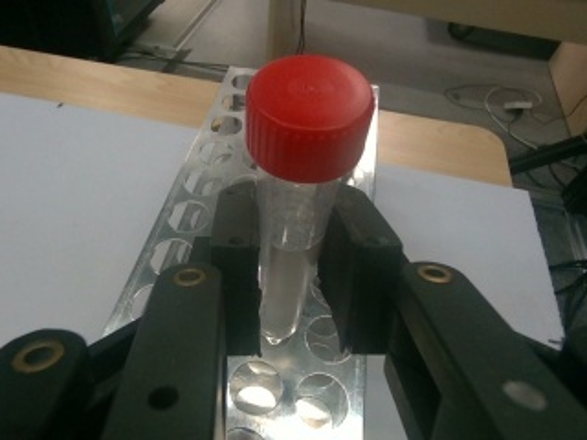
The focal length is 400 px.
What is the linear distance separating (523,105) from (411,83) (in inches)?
17.37

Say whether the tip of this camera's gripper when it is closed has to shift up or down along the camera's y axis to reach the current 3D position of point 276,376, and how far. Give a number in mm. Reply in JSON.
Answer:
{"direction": "down", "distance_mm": 50}

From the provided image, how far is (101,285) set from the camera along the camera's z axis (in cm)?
23.7

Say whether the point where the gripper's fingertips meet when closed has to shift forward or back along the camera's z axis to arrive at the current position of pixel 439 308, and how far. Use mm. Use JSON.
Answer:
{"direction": "back", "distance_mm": 48}

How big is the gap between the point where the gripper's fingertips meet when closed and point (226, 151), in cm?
12.0

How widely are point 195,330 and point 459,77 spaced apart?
1.953 meters

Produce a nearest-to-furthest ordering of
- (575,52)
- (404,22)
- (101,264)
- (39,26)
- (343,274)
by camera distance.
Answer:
1. (343,274)
2. (101,264)
3. (39,26)
4. (575,52)
5. (404,22)

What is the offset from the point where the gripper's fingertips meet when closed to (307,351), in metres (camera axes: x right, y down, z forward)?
(0.006, 0.042, 0.037)

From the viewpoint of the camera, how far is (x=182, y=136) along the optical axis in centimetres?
32.8

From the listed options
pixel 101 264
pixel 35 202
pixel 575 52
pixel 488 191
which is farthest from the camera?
pixel 575 52

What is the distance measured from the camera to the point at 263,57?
1720 millimetres

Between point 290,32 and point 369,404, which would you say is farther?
point 290,32

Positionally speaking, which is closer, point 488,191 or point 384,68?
point 488,191

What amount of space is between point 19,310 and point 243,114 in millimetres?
176

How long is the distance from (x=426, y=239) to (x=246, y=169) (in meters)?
0.148

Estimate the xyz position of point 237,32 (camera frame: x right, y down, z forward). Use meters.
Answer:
(-0.265, -0.885, 1.855)

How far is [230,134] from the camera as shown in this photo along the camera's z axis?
0.226 meters

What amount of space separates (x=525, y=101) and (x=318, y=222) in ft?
6.329

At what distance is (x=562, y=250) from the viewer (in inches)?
48.81

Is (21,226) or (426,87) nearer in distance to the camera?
(21,226)

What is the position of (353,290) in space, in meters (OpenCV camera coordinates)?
(0.011, 0.014, 0.078)

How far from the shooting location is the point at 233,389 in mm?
139

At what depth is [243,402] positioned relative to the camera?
13.7cm

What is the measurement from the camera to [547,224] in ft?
4.262

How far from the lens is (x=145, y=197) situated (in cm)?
28.4

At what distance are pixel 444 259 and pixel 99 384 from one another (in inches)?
10.11

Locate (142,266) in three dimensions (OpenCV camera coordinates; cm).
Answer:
(-6.5, 2.0, 16.7)
